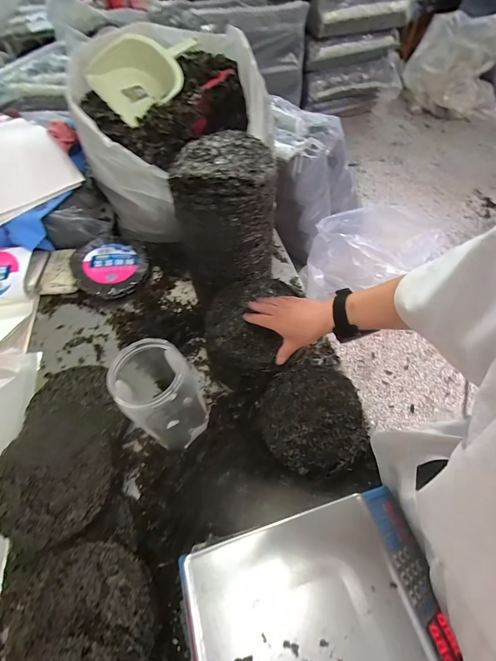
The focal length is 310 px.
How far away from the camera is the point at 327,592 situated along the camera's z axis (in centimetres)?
33.1

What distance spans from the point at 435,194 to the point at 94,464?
2.504 metres

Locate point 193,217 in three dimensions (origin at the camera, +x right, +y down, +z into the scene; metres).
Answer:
(-0.101, -0.207, 0.562)

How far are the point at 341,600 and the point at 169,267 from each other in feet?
2.595

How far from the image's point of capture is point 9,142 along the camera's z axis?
0.901 metres

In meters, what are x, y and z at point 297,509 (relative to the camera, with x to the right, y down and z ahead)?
(0.082, 0.293, 0.500)

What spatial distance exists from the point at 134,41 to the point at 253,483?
122.4 centimetres

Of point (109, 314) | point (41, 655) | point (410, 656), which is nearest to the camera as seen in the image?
point (410, 656)

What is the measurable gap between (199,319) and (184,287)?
0.125 meters

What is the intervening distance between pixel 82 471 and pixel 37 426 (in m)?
0.125

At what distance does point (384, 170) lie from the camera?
2306 millimetres

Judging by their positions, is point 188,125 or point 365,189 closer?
point 188,125

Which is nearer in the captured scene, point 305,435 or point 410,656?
point 410,656

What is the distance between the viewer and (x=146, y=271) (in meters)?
0.849

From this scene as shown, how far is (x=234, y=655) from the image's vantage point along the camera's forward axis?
0.987ft

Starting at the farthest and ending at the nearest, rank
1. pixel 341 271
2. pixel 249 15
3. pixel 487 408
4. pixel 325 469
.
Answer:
pixel 249 15, pixel 341 271, pixel 325 469, pixel 487 408

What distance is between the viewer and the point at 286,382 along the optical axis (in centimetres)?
57.9

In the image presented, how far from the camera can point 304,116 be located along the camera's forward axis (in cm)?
127.6

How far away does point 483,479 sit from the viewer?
213 millimetres

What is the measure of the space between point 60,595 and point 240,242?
61.7 cm

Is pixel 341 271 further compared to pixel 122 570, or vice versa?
pixel 341 271

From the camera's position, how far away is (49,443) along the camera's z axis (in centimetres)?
53.8

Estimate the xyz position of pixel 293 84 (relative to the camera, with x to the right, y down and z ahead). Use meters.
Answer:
(0.333, -1.810, 2.247)
